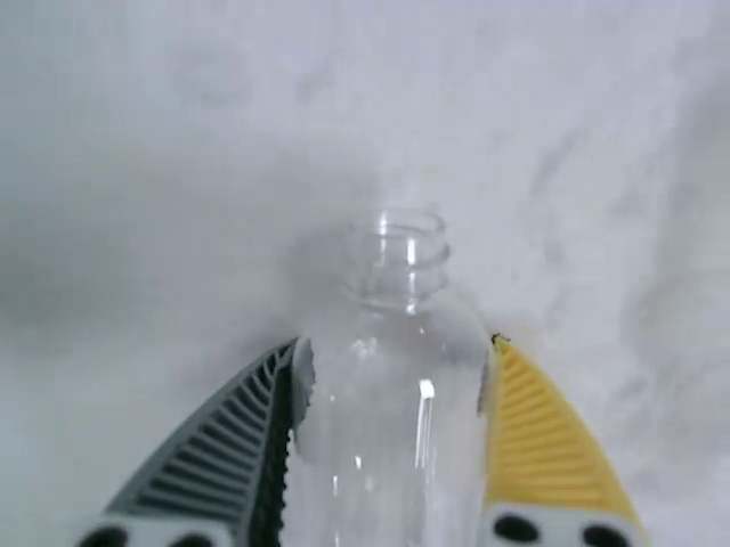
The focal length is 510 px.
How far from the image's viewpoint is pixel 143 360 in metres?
0.126

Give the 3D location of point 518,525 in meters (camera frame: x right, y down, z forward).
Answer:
(0.022, 0.036, 0.076)

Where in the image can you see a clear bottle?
(399, 261)

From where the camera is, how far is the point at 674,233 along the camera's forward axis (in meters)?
0.110

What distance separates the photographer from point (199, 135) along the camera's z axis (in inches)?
4.14

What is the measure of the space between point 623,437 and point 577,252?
0.053m

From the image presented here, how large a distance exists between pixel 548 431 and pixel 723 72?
0.251 ft

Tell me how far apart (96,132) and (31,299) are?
0.140 feet

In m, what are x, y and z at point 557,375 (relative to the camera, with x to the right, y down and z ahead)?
(0.046, 0.024, 0.125)

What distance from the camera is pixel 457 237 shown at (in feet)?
0.368

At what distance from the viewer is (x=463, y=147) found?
0.105 m

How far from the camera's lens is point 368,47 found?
98mm

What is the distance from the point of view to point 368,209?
4.35 inches

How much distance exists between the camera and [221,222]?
112mm

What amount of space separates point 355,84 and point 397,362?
2.39 inches
